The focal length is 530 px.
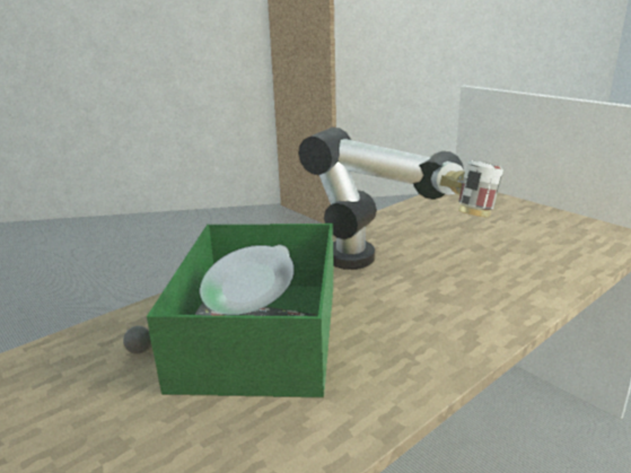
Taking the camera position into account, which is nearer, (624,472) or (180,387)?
(180,387)

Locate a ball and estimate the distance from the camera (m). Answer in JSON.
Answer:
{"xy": [137, 340], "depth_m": 1.072}

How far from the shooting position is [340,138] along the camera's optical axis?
52.96 inches

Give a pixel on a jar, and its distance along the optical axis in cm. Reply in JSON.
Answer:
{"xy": [480, 189], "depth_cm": 114.3}

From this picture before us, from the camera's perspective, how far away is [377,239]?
1564 mm

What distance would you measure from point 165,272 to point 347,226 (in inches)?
69.46

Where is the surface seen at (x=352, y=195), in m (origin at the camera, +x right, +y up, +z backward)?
(0.095, 0.104, -1.360)

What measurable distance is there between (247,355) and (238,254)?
0.871ft

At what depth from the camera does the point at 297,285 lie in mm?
1324

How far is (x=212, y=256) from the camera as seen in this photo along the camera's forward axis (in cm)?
130.8

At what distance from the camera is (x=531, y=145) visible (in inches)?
68.67

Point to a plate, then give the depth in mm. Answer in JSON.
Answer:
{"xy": [246, 280], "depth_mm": 1081}

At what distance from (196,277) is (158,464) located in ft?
1.423

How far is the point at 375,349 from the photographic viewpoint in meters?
1.087

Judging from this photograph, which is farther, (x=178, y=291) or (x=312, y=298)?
(x=312, y=298)

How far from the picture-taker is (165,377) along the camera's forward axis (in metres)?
0.969

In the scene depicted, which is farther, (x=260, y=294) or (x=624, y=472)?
(x=624, y=472)

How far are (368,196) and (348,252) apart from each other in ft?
0.510

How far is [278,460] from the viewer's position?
83.9 cm

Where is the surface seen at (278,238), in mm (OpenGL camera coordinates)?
(-89, -5, -1275)
